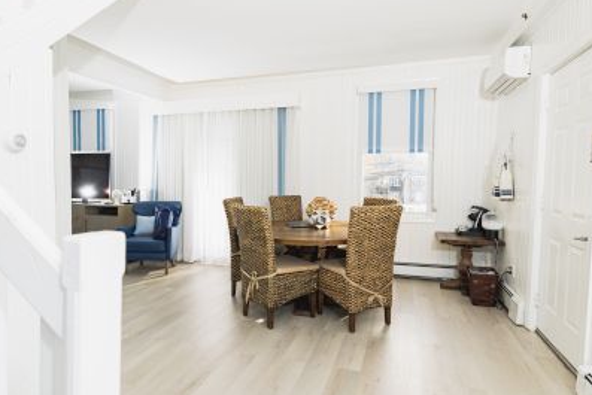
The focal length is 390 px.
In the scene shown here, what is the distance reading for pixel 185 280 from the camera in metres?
4.55

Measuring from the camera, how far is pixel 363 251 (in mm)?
3034

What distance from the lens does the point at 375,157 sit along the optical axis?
5.07 m

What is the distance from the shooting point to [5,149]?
1427 millimetres

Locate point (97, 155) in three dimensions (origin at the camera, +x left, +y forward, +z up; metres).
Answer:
(3.12, 5.84, 0.65)

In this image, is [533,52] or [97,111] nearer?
[533,52]

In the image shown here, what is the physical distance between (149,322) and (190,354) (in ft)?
2.45

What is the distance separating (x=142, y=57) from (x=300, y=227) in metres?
2.70

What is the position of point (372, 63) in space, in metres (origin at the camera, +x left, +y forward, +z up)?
(-0.88, 4.81, 1.60)

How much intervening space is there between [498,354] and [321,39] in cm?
316

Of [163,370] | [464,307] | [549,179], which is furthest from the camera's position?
[464,307]

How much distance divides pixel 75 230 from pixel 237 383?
14.4 ft

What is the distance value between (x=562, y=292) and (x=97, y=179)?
579 cm

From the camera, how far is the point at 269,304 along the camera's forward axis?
3107mm

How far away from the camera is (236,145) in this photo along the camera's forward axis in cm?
545

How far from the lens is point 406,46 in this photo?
4250mm

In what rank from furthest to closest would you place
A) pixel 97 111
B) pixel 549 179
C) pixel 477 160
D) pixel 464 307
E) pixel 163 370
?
1. pixel 97 111
2. pixel 477 160
3. pixel 464 307
4. pixel 549 179
5. pixel 163 370

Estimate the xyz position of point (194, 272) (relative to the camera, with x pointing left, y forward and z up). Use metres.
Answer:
(1.36, 5.03, -1.00)

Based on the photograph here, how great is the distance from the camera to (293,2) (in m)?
3.19

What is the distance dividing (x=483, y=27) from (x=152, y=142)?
4.44 m

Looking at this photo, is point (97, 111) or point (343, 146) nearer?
point (343, 146)

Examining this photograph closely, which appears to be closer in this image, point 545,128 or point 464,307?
point 545,128

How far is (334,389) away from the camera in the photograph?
224 cm
